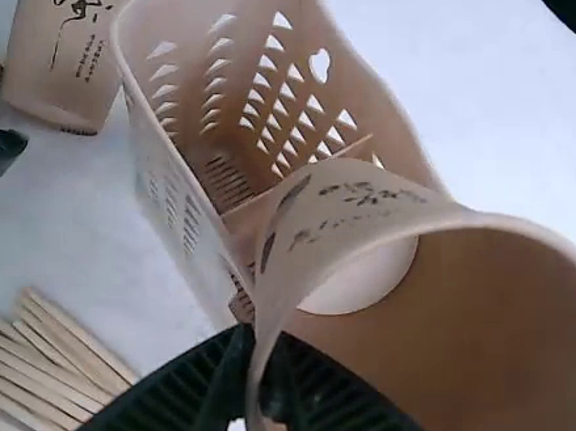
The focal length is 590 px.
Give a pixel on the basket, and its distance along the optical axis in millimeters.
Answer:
(246, 101), 321 millimeters

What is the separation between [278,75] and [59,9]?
0.13 meters

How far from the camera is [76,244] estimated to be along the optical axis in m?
0.34

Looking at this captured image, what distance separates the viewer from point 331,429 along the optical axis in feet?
0.32

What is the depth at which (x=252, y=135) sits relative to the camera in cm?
33.9

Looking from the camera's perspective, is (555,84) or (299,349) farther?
(555,84)

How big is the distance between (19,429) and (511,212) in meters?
0.32

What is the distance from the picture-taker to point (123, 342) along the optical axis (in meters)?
0.33

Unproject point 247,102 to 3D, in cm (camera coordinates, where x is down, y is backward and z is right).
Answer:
(-6.0, -32.1, -2.2)

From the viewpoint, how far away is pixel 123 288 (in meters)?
0.34

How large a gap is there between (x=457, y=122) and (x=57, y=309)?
28.0cm

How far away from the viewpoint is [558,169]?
416mm

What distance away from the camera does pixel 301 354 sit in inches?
4.79

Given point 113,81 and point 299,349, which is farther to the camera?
point 113,81

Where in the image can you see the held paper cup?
(444, 324)

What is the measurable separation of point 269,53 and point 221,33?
26 millimetres

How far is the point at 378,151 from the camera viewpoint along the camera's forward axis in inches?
9.40

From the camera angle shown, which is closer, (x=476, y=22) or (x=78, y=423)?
(x=78, y=423)

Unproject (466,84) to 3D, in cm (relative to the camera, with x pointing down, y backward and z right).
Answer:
(-9.0, -41.7, 12.2)
